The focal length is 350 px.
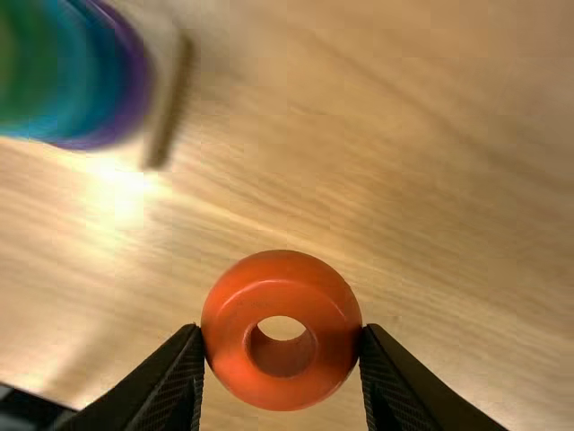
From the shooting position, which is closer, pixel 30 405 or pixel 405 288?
pixel 405 288

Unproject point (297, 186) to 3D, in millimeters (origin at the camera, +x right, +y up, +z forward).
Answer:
(10, 19, 216)

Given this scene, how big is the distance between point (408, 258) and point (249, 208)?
106mm

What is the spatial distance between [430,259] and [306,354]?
0.157 m

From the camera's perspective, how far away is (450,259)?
22.2cm

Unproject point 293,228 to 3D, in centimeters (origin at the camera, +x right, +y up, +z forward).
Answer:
(0.8, -0.7, 22.2)

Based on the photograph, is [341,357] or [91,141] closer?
[341,357]

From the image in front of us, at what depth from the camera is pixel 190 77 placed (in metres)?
0.205

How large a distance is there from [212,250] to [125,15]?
0.461 feet

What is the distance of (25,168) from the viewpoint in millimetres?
221

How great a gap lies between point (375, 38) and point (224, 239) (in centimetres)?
14.9

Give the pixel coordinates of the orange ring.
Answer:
(320, 311)

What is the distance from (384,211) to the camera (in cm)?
21.7

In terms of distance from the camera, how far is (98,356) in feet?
0.821

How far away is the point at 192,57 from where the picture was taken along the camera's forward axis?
0.202 meters

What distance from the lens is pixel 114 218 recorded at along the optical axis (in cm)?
22.6

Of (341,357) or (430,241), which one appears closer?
(341,357)

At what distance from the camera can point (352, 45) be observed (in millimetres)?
197
